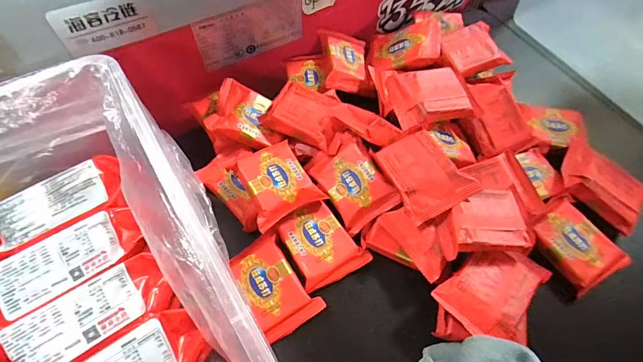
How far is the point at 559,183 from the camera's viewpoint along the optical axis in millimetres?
356

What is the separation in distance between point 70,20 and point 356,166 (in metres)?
0.268

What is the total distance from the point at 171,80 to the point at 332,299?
0.939ft

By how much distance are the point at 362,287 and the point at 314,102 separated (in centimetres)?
19.8

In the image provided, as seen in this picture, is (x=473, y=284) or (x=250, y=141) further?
(x=250, y=141)

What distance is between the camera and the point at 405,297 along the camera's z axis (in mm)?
325

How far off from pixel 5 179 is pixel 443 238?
14.48 inches

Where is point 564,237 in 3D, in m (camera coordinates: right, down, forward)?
(0.238, 0.055, 0.334)

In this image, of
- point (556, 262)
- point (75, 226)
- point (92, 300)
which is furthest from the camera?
point (556, 262)

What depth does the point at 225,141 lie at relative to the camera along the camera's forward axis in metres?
0.378

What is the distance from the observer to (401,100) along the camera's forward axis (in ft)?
1.173

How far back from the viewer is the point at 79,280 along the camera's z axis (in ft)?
0.857

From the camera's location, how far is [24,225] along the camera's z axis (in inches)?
10.76

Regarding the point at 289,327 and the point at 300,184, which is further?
the point at 300,184

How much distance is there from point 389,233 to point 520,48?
42.2cm

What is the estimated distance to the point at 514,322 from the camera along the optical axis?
0.278 m

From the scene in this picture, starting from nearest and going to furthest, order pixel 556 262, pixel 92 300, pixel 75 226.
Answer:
pixel 92 300, pixel 75 226, pixel 556 262

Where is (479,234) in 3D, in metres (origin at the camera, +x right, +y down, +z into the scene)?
(0.136, 0.046, 0.294)

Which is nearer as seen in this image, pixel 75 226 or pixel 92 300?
pixel 92 300

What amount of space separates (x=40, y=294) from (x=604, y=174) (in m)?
0.520

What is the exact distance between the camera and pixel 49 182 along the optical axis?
287 millimetres

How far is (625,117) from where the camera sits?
0.421 meters

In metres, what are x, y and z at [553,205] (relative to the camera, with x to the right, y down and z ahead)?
(0.236, 0.025, 0.347)
